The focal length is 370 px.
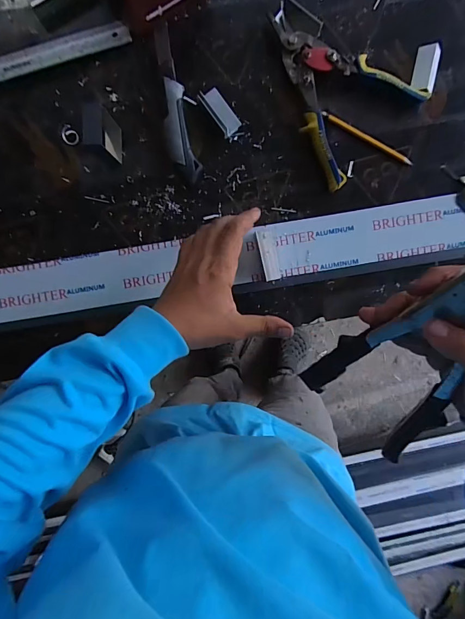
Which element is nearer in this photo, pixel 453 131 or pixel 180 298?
pixel 180 298

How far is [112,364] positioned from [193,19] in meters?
0.463

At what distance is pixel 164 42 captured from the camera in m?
0.470

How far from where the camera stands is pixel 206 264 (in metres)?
0.347

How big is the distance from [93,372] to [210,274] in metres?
0.131

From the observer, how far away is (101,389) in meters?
0.302

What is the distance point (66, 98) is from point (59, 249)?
0.196m

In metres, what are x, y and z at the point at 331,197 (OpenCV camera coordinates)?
(0.134, -0.152, 0.500)

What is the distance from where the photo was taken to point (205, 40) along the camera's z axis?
486 mm

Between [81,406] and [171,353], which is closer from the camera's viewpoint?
[81,406]

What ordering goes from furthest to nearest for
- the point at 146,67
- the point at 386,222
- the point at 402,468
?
the point at 402,468, the point at 146,67, the point at 386,222

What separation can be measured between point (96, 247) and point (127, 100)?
19.8 cm

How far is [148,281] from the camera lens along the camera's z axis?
440 millimetres

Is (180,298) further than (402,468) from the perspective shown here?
No

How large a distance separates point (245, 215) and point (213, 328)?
11.4 cm

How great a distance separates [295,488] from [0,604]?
22.4cm

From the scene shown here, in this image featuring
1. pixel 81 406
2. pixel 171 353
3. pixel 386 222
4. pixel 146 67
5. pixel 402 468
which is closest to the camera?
pixel 81 406

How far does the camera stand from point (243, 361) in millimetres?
1266

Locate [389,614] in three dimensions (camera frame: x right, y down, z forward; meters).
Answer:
(0.097, 0.189, 0.228)

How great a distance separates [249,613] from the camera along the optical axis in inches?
8.08

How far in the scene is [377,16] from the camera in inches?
19.32

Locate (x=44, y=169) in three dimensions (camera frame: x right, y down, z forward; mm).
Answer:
(-249, -185, 489)

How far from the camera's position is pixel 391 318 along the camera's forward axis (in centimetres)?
30.1
